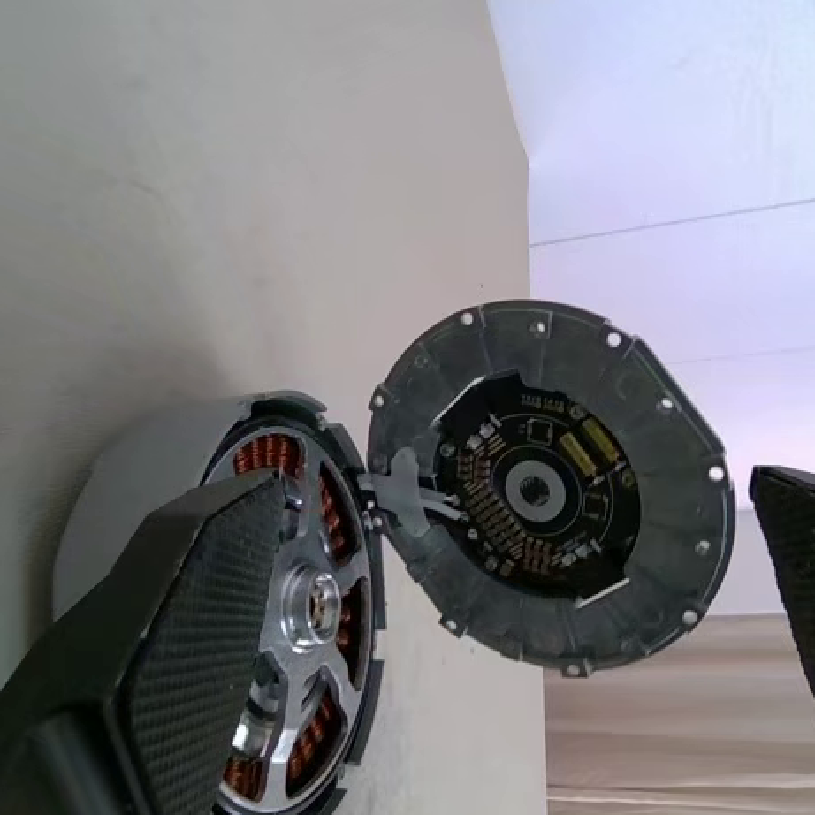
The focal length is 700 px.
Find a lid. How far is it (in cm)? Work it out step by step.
Location: (550, 481)
Edges: (442, 321), (657, 649)
Span in pixels = √((657 − 442)² + (649 − 321)²) = 392 px
Real span ≈ 7.8 cm
Depth = focal length × real span / span in pixels = 700 × 7.8 / 392 = 13.9 cm
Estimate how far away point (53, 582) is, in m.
0.11
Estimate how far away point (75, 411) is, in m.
0.13
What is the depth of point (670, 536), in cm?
13.1
